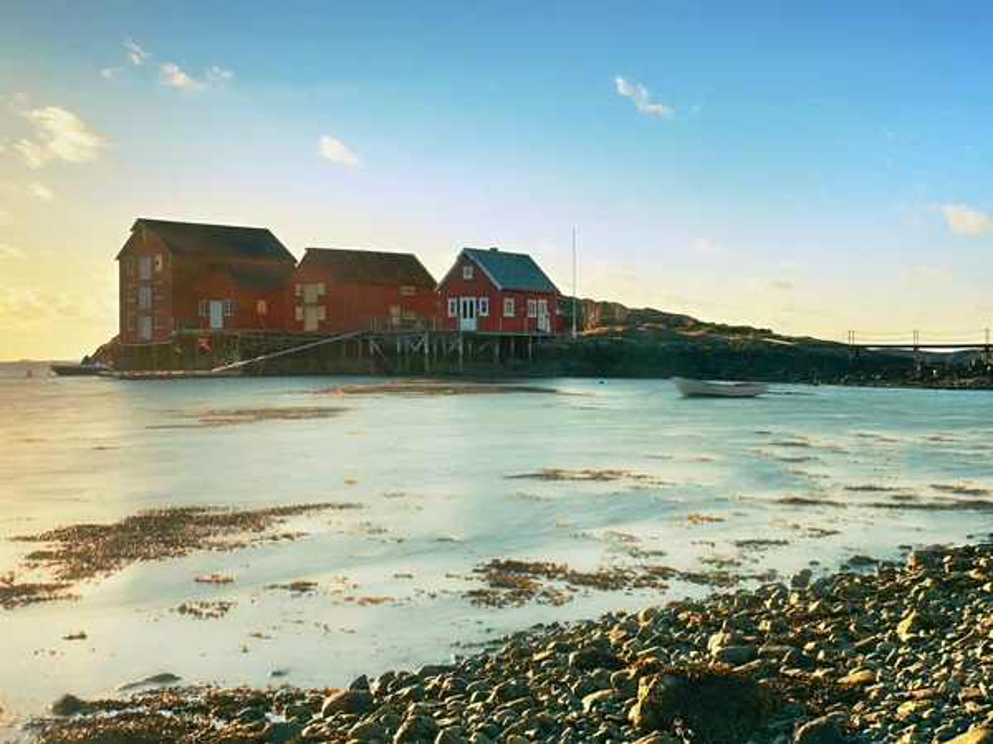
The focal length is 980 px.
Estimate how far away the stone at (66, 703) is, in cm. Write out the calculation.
Opposite edges: (51, 712), (86, 701)
Actual size ≈ 26.5 cm
Size in the image = √((86 − 51)² + (712 − 701)²) = 37 px
Depth = focal length × actual size ÷ size in the image = 980 × 26.5 ÷ 37 = 701.9 cm
